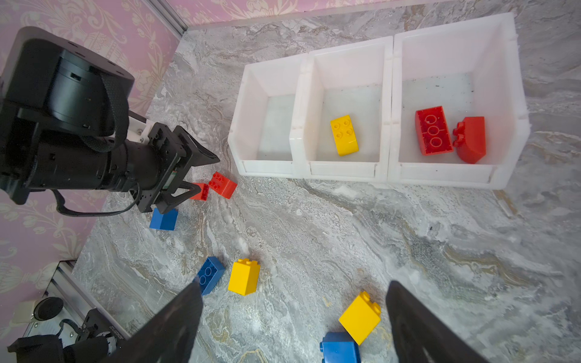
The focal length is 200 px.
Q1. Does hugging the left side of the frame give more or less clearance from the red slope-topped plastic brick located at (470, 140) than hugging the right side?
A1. more

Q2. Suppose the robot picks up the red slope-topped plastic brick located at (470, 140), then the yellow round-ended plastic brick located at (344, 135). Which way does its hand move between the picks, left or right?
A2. left

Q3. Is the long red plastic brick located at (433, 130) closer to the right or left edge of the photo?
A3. right

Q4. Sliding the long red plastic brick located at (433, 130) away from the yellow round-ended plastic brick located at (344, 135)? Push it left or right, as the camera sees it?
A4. right

